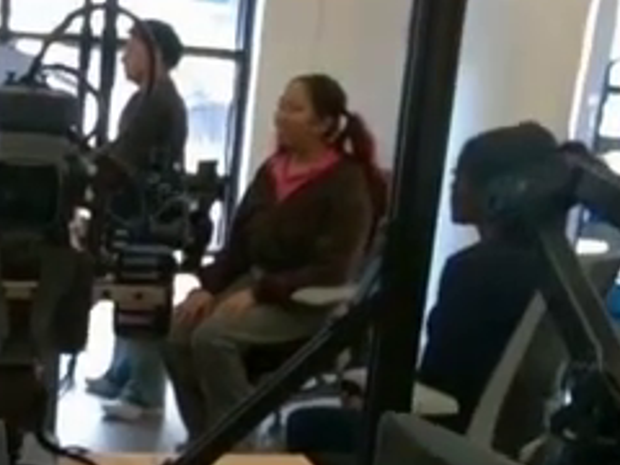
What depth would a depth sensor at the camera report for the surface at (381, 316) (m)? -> 0.799 metres
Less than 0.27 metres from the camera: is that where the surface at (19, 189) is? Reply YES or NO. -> NO
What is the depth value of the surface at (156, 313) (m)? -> 0.509 metres
